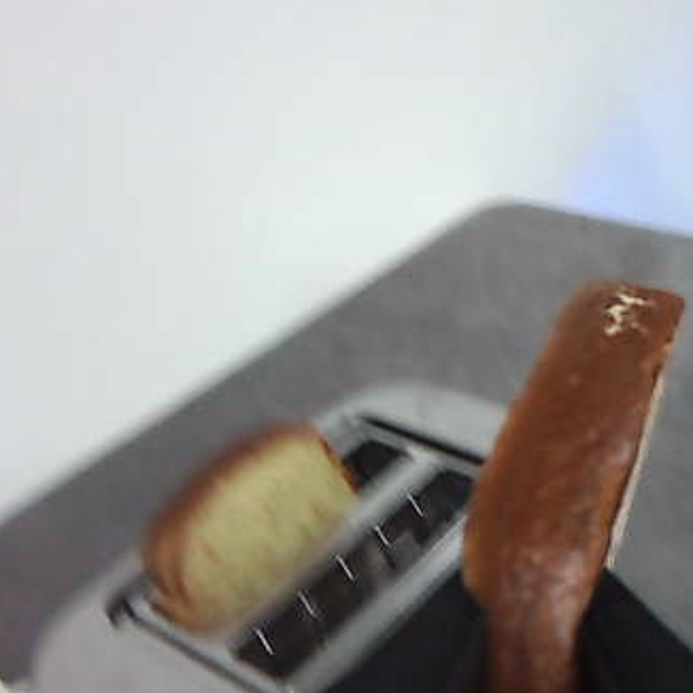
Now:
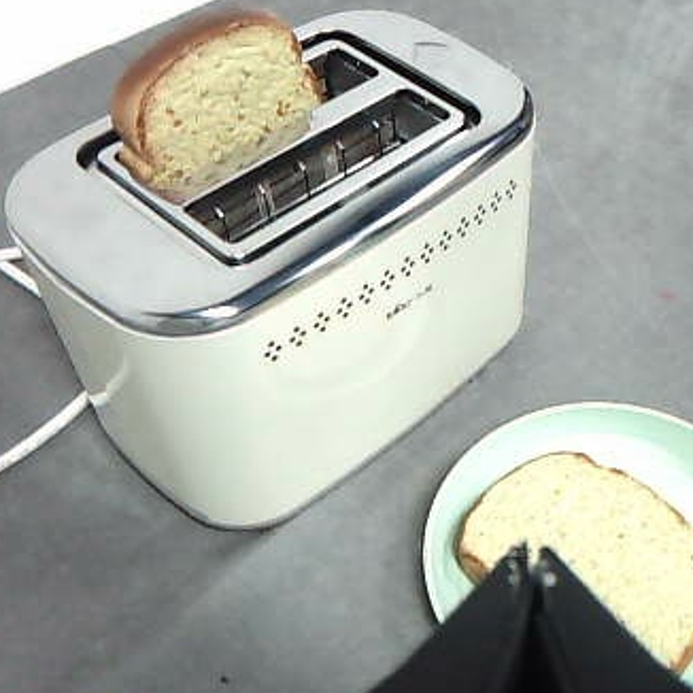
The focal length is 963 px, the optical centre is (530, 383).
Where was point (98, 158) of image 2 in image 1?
[129, 606]
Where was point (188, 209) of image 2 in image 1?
[232, 649]
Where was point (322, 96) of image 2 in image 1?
[358, 489]
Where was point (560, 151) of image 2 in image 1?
hidden
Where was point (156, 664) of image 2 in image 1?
out of view
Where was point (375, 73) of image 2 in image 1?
[411, 457]
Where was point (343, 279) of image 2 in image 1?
out of view
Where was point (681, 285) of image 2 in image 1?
out of view
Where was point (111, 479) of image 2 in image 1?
out of view
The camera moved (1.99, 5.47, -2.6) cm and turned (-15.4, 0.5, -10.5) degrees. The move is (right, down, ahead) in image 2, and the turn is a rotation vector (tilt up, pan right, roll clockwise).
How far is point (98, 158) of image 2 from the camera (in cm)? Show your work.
In image 1: (129, 606)
Lens distortion: small
Without the rotation = (129, 606) rotated by (15.4, -0.5, 10.5) degrees = (115, 269)
Shift in y = 269 - 158 = 111 px
Pixels from centre = 269 - 383 = -114 px
Depth = (focal length * move down - pixels from centre * move ahead) / shift = (963 * 5.47 - (-114) * (-2.6)) / 111 = (5267.61 - 296.4) / 111 = 4971.21 / 111 = 44.8 cm
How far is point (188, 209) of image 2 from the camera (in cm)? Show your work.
In image 1: (232, 649)
Lens distortion: small
Without the rotation = (232, 649) rotated by (15.4, -0.5, 10.5) degrees = (212, 328)
Shift in y = 328 - 209 = 119 px
Pixels from centre = 328 - 383 = -55 px
Depth = (focal length * move down - pixels from centre * move ahead) / shift = (963 * 5.47 - (-55) * (-2.6)) / 119 = (5267.61 - 143) / 119 = 5124.61 / 119 = 43.1 cm
